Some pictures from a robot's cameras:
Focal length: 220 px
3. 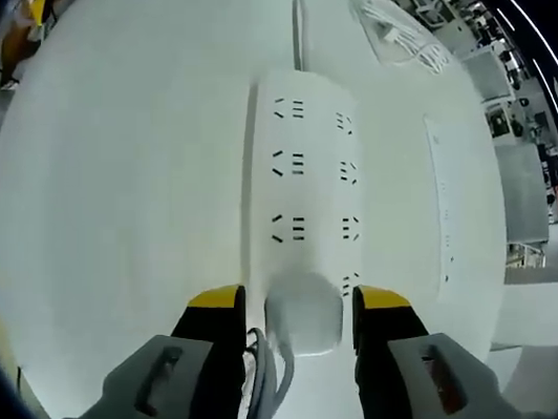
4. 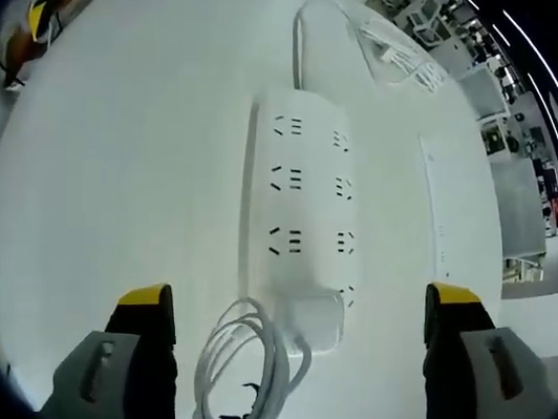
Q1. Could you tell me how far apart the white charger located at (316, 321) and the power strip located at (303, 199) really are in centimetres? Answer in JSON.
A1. {"value_cm": 8.7}

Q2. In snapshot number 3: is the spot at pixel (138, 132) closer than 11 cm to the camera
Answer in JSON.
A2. {"value": false}

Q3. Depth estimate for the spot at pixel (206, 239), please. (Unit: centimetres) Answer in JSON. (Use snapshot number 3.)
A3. {"value_cm": 16.1}

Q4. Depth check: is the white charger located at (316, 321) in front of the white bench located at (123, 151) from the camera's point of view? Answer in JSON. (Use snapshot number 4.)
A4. {"value": true}

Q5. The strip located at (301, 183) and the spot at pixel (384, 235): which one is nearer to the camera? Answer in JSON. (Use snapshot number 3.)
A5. {"value": "strip located at (301, 183)"}

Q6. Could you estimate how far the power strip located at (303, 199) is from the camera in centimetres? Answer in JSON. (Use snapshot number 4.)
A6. {"value_cm": 15.7}

